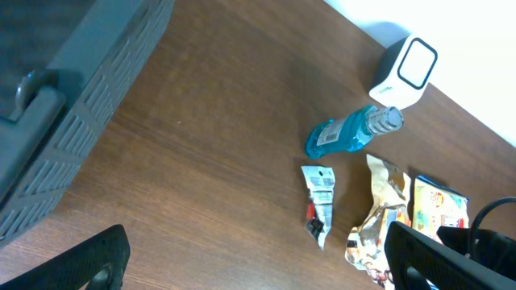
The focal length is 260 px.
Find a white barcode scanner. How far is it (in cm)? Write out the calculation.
Position in the image: (409, 59)
Endpoints: (380, 62), (427, 82)
Span in the image = sqrt((427 - 380)**2 + (82 - 62)**2) = 51 px
Physical span ~ 9.8 cm
Depth = focal length * physical span / span in the image = 260 * 9.8 / 51 = 50.0 cm
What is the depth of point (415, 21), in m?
0.512
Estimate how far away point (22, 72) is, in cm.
31.2
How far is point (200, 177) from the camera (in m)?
0.396
